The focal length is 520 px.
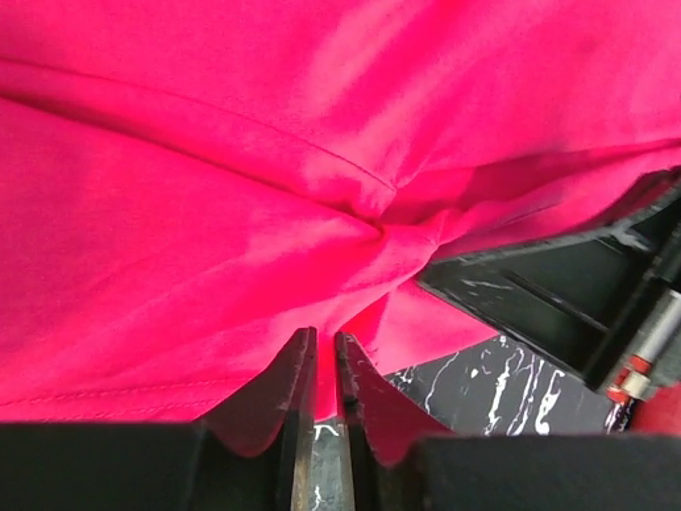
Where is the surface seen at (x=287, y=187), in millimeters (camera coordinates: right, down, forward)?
(-19, -25, 188)

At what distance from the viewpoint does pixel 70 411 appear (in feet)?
0.50

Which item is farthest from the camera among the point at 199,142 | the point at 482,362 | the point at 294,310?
the point at 482,362

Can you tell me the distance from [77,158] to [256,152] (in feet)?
0.19

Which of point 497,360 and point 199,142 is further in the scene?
point 497,360

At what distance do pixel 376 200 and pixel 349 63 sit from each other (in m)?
0.05

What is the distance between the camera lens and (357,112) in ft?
0.64

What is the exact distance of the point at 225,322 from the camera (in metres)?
0.18

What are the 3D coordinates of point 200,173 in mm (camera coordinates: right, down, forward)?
(-45, -26, 166)

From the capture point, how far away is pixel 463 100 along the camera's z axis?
0.23 metres

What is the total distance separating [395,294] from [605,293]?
3.51 inches

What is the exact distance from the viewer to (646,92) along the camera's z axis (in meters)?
0.31

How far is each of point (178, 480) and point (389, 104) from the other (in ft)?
0.59

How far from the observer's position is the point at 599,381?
0.20 metres

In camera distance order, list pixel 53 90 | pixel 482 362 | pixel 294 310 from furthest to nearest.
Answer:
pixel 482 362, pixel 294 310, pixel 53 90

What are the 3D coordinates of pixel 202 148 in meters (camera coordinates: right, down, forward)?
(-0.045, -0.035, 0.166)

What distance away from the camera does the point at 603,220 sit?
0.735ft

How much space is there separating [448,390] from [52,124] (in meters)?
0.26

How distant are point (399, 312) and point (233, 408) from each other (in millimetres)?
162

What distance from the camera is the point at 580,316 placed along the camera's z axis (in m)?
0.22

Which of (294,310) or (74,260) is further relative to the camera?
(294,310)

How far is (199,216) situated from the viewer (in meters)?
0.17

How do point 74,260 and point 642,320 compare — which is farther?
point 642,320
